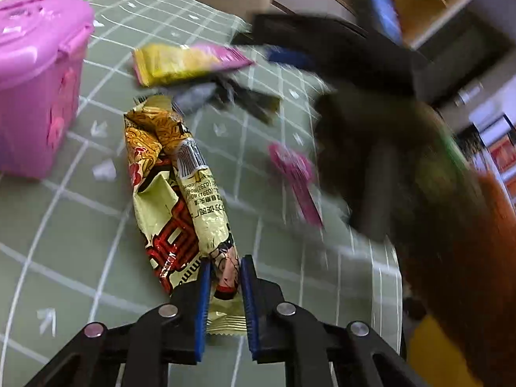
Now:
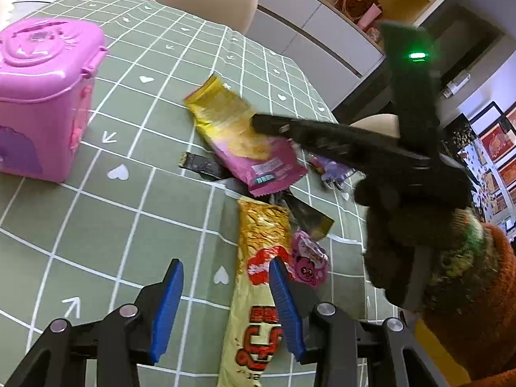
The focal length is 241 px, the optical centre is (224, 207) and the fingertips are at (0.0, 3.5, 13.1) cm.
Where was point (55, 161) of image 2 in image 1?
[30, 155]
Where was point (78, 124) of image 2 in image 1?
[59, 113]
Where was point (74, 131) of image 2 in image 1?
[53, 121]
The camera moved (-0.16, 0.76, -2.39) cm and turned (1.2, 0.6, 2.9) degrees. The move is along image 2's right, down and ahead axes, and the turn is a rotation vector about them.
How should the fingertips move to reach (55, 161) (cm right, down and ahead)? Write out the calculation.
Match in image 1: (30, 155)
Lens distortion: too large to triangulate
Estimated depth ~ 11.9 cm
Right of the camera ~ -10.3 cm
Down from the camera ~ -2.8 cm
From the fingertips = (right, down, depth) - fingertips = (-10.3, -2.8, 11.9) - (0.0, 3.5, 13.1) = (-10.3, -6.3, -1.2) cm
Between the fingers? no
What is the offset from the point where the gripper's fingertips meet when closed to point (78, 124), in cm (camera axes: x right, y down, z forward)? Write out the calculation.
Match in image 1: (59, 113)
Lens distortion: too large to triangulate
Estimated depth ~ 12.9 cm
Right of the camera ~ -9.5 cm
Down from the camera ~ -5.4 cm
From the fingertips = (right, down, depth) - fingertips = (-9.5, -5.4, 12.9) - (0.0, 3.5, 13.1) = (-9.5, -8.9, -0.2) cm
Between the fingers? no
